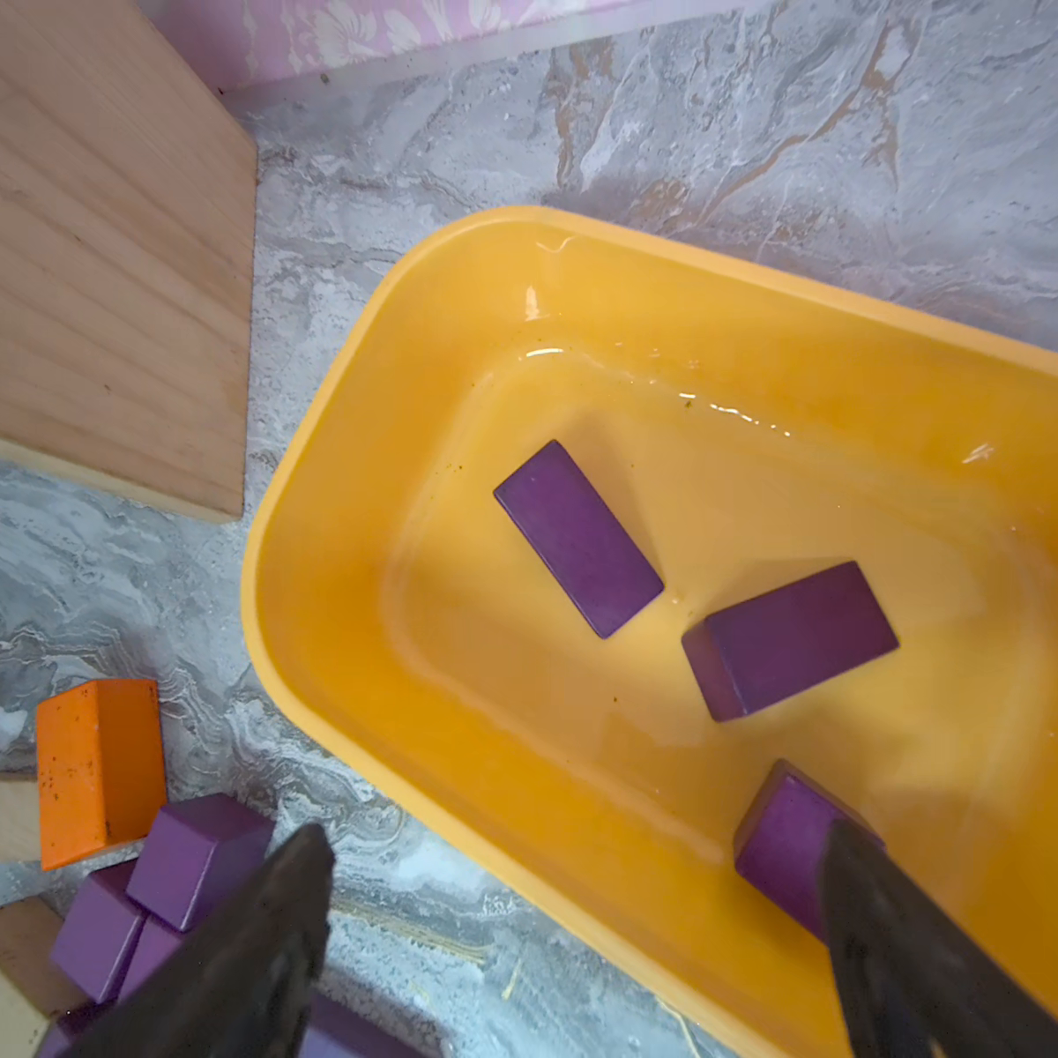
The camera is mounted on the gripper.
If the photo were rotated 180 degrees, would the dark purple bar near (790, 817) be to the left or right of the purple brick near (567, 523)? Answer: left
In a photo editor, should I drag the dark purple bar right or left to bring it horizontally closer to the purple brick near (567, 523)? Answer: left
A graduated filter darkens the photo progressively toward its bottom edge. Which of the dark purple bar or the purple brick near (567, 523) gets darkened more? Answer: the dark purple bar
Reading the image from its top edge downward, does the dark purple bar come after the purple brick near (567, 523)? Answer: yes
